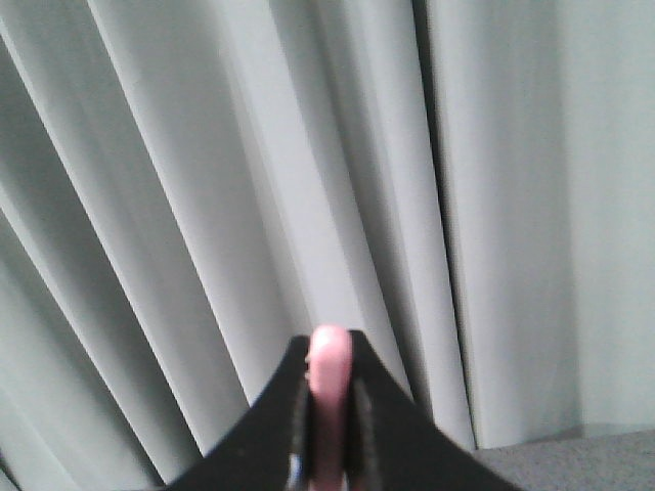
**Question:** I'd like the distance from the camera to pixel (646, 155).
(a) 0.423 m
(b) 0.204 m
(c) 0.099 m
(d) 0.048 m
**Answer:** (a)

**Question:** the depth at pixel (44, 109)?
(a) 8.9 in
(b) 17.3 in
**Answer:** (b)

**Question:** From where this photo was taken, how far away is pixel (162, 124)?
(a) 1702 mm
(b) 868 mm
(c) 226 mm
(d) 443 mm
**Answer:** (d)

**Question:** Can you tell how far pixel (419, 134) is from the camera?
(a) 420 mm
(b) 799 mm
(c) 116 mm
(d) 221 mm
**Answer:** (a)

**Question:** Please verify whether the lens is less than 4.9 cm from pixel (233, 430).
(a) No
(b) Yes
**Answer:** (a)

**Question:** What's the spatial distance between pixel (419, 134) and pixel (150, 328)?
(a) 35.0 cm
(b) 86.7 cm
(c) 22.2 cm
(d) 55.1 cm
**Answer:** (a)

